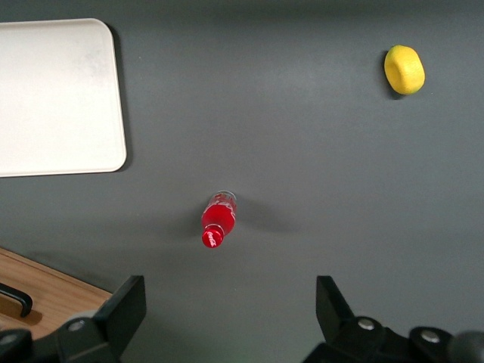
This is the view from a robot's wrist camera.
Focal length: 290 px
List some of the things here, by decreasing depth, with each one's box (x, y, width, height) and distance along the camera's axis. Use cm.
wooden drawer: [0, 248, 111, 91], 53.9 cm
white tray: [0, 19, 126, 158], 53.4 cm
yellow lemon: [384, 45, 41, 50], 47.1 cm
red soda bottle: [201, 191, 36, 57], 42.2 cm

